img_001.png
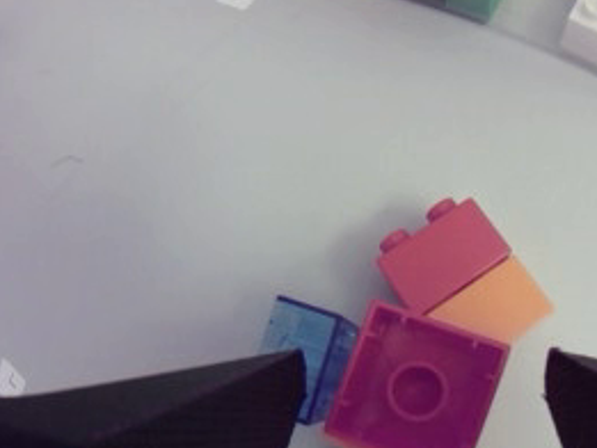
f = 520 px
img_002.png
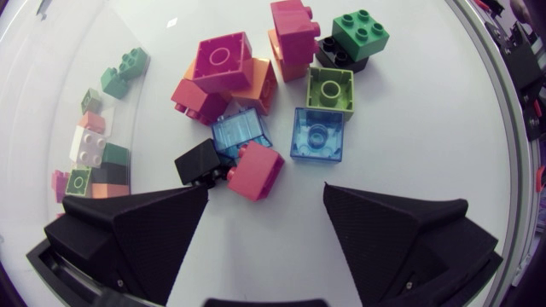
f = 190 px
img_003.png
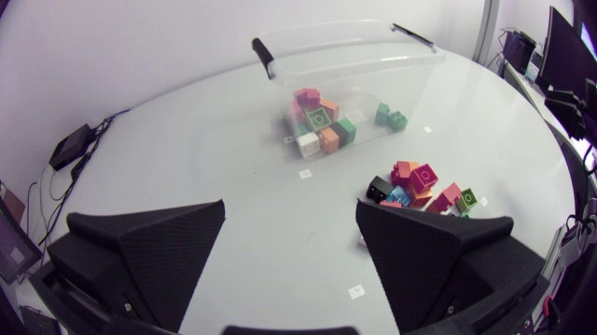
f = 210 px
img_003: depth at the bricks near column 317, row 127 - 30.1 cm.
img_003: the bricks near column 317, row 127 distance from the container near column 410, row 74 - 16.7 cm.
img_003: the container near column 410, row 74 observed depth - 26.5 cm.
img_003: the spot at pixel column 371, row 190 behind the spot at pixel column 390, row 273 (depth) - 21.7 cm.
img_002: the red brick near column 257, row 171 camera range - 10.7 cm.
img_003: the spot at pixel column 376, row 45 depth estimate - 38.8 cm.
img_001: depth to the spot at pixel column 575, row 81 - 16.8 cm.
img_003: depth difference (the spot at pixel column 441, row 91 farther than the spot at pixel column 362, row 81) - 21.5 cm.
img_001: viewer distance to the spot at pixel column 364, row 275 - 16.8 cm.
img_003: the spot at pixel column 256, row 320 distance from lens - 20.0 cm.
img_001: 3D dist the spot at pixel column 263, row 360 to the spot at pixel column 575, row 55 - 15.3 cm.
